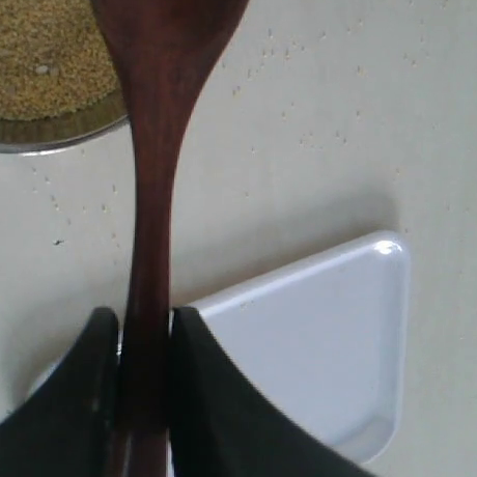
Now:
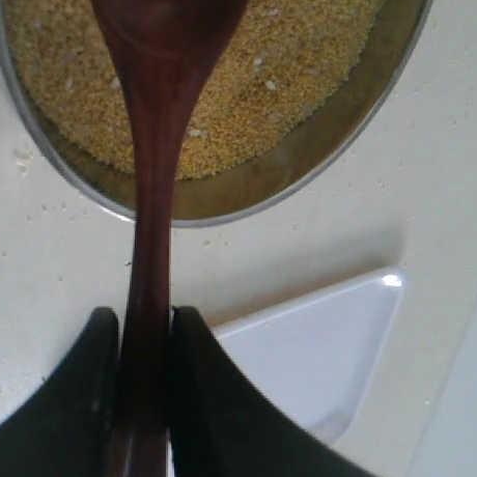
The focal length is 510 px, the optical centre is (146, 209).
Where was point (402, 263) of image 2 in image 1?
[403, 230]
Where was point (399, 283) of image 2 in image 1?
[402, 252]
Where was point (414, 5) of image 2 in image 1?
out of view
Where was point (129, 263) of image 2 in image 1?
[59, 242]
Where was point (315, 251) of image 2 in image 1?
[283, 219]
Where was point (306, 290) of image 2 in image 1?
[286, 265]
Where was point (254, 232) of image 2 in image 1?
[199, 201]
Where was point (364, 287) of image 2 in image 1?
[359, 258]
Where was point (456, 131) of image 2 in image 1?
[418, 72]
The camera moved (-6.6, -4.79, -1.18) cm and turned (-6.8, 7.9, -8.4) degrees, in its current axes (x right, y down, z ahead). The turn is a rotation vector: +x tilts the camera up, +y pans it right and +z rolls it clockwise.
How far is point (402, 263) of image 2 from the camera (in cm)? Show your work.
In image 1: (403, 230)
Lens distortion: small
Without the rotation = (403, 230) rotated by (6.8, -7.9, 8.4) degrees = (319, 200)
Shift in x = 319 − 402 = -83 px
Pixels from centre = 319 − 146 = 173 px
Depth = (focal length × move right − pixels from centre × move ahead) ÷ shift = (510 × (-6.6) − 173 × (-1.18)) ÷ (-83) = (-3366 − (-204.14)) ÷ (-83) = -3161.86 ÷ (-83) = 38.1 cm
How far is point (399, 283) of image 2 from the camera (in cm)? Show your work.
In image 1: (402, 252)
Lens distortion: small
Without the rotation = (402, 252) rotated by (6.8, -7.9, 8.4) degrees = (314, 220)
Shift in x = 314 − 399 = -85 px
Pixels from centre = 314 − 146 = 168 px
Depth = (focal length × move right − pixels from centre × move ahead) ÷ shift = (510 × (-6.6) − 168 × (-1.18)) ÷ (-85) = (-3366 − (-198.24)) ÷ (-85) = -3167.76 ÷ (-85) = 37.3 cm
